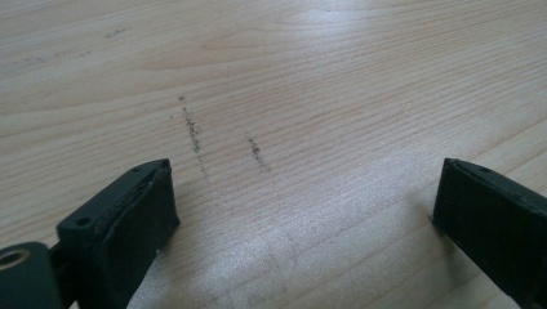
### Camera-to-surface at 110,155 range?
A) 110 mm
B) 198 mm
C) 648 mm
D) 359 mm
A) 110 mm

### What distance is the surface at 146,46 from the camera at?
A) 137 mm
B) 803 mm
C) 445 mm
D) 247 mm
A) 137 mm

### For the surface at 312,170 and the surface at 22,18, which is farther from the camera?
A) the surface at 22,18
B) the surface at 312,170
A) the surface at 22,18

### Are the camera and the surface at 316,108 more than 300 mm apart?
A) No
B) Yes
A) No

### Is it the surface at 239,72 or the surface at 232,267 that's closer to the camera?
A) the surface at 239,72
B) the surface at 232,267
B) the surface at 232,267

### What distance is there between the surface at 22,18 and the surface at 312,170?
A) 1029 mm
B) 172 mm
C) 567 mm
D) 312 mm
B) 172 mm

### How far from the surface at 232,267 is the surface at 146,46?
A) 112 mm
B) 58 mm
C) 30 mm
A) 112 mm

